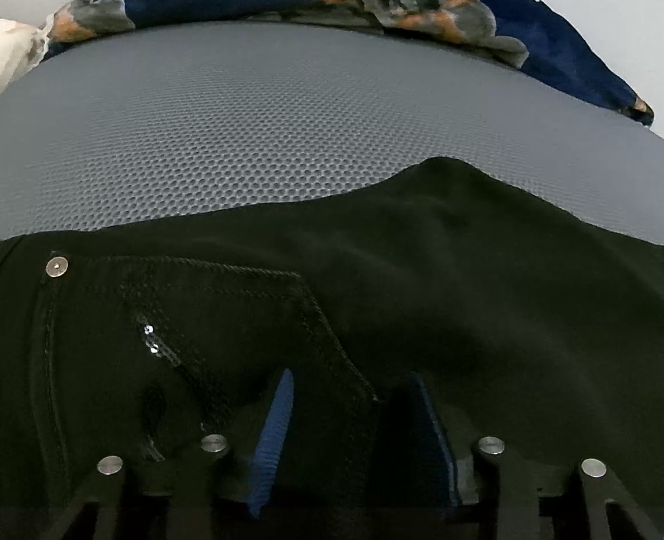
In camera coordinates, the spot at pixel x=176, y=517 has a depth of two inches.
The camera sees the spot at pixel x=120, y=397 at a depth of four inches.
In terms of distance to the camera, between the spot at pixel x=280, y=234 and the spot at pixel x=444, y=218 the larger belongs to the spot at pixel x=444, y=218.
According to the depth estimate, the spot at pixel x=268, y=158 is eight inches from the camera.
